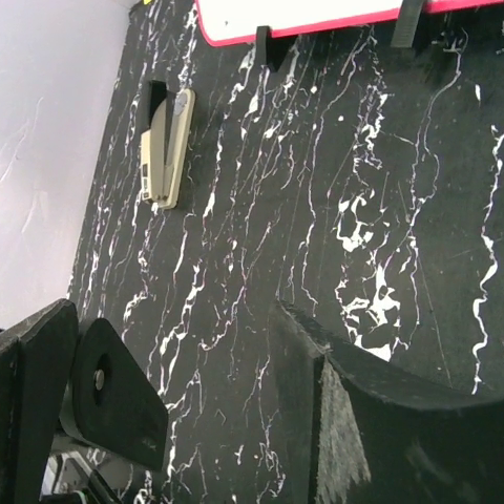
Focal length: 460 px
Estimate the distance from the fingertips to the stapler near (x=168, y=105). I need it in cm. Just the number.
44.2
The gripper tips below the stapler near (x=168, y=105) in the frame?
yes
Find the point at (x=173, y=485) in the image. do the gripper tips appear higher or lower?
higher
